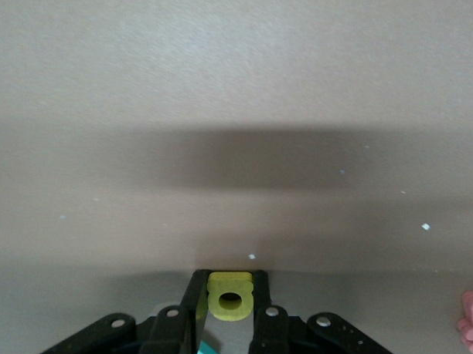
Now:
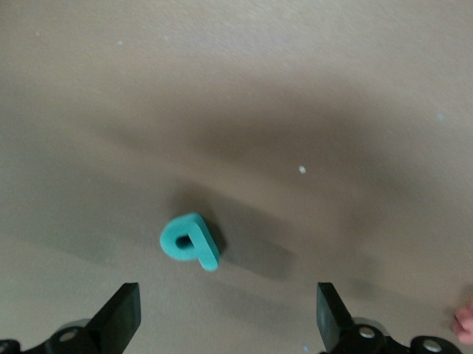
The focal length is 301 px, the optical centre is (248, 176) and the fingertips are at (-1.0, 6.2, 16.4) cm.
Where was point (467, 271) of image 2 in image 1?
[443, 286]
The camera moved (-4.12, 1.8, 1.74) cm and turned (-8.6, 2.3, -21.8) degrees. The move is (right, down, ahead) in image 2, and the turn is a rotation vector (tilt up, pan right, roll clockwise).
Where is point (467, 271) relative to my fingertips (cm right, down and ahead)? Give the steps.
In image 1: (443, 286)
Lens distortion: small
Without the rotation = (443, 286) rotated by (8.6, -2.3, 21.8) degrees = (374, 293)
Disparity in x = 374 - 467 = -93 px
Pixels from centre = 374 - 248 = 126 px
Depth = (focal length * move right - pixels from centre * move ahead) / disparity = (301 * (-4.12) - 126 * 1.74) / (-93) = (-1240.12 - 219.24) / (-93) = -1459.36 / (-93) = 15.7 cm
Right of the camera ~ 11.6 cm
Down from the camera ~ 5.1 cm
From the fingertips = (right, down, depth) - fingertips = (11.6, 5.1, 15.7) - (-1.0, 6.2, 16.4) = (12.6, -1.1, -0.7) cm
Between the fingers? no
